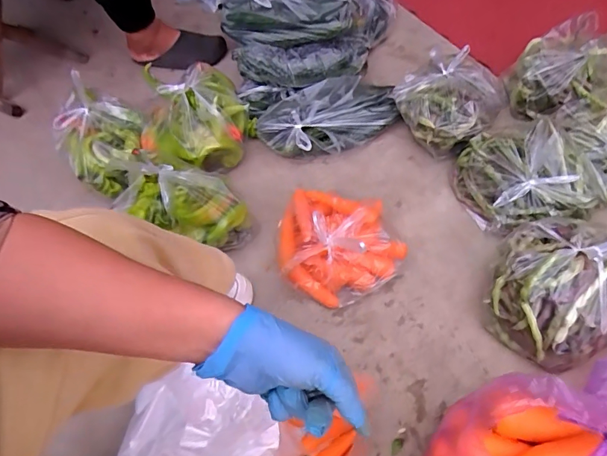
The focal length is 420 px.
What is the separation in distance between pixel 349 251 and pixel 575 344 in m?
0.41

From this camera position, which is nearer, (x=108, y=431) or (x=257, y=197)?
(x=108, y=431)

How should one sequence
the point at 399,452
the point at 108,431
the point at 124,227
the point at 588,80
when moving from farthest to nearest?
the point at 588,80
the point at 108,431
the point at 399,452
the point at 124,227

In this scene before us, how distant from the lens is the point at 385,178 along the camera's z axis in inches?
40.09

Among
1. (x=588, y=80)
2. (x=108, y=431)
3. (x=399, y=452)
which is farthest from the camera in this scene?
(x=588, y=80)

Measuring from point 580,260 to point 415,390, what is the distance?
35.4 cm

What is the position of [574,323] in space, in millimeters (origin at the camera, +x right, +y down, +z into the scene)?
(437, 153, 638)

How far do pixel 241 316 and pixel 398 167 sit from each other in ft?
2.66

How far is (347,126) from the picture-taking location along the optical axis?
106.2 centimetres

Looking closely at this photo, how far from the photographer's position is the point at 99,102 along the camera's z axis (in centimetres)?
115.8

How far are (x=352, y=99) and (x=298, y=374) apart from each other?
88.5 cm

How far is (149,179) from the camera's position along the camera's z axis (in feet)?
2.84

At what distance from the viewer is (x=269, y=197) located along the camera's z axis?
105.9 cm

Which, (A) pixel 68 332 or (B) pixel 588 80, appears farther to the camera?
(B) pixel 588 80

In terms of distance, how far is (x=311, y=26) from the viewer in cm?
109.1

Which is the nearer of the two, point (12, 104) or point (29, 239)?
point (29, 239)

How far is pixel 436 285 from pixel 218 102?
720 millimetres

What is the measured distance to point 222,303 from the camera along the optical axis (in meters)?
0.30

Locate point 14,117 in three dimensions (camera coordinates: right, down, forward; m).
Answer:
(-0.907, -0.347, 1.393)

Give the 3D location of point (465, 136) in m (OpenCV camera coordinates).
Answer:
(0.365, -0.206, 0.908)

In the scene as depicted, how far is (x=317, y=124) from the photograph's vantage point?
3.433ft

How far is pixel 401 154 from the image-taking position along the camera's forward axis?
1.04m

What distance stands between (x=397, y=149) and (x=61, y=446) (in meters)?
0.92
